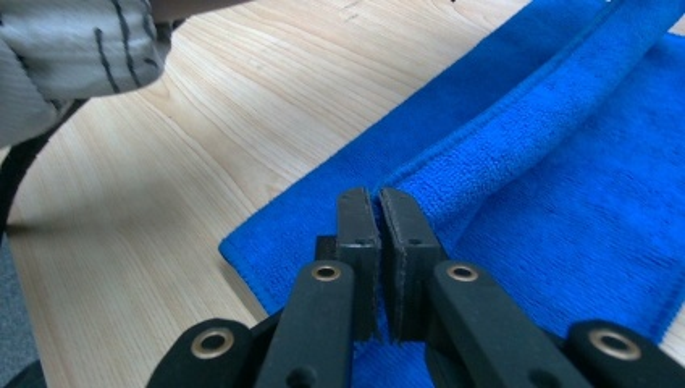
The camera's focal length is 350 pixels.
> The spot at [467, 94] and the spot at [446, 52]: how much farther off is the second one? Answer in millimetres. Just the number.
40
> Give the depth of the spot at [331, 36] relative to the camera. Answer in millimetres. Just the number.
302
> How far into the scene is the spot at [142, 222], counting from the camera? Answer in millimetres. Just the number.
199
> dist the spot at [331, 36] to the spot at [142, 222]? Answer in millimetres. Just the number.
212
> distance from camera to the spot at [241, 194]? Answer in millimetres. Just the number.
202
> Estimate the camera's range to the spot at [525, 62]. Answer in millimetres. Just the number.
234
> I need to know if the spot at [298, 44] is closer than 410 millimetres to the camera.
yes
